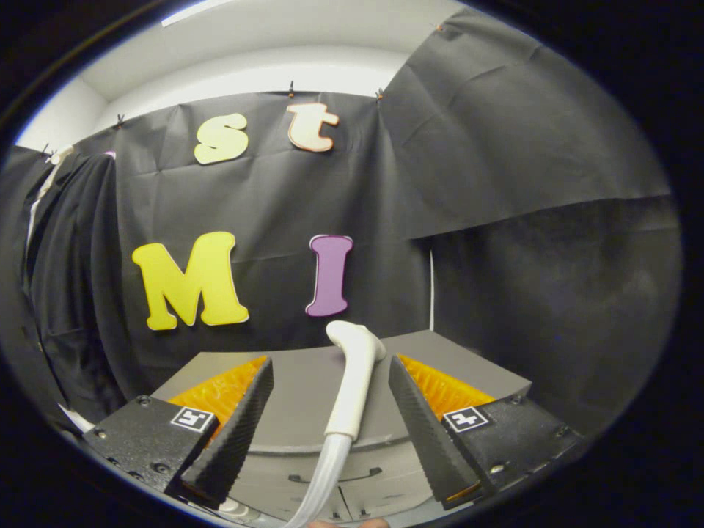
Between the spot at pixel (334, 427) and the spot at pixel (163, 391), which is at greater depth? spot at pixel (163, 391)
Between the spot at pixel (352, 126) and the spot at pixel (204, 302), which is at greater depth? spot at pixel (352, 126)
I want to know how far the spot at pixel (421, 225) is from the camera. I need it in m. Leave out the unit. 0.65
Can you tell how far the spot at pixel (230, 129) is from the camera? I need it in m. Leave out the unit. 0.62
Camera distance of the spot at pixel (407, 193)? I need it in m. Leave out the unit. 0.69
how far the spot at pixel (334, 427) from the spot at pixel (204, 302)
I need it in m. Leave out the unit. 0.61
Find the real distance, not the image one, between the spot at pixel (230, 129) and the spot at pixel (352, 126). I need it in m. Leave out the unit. 0.45
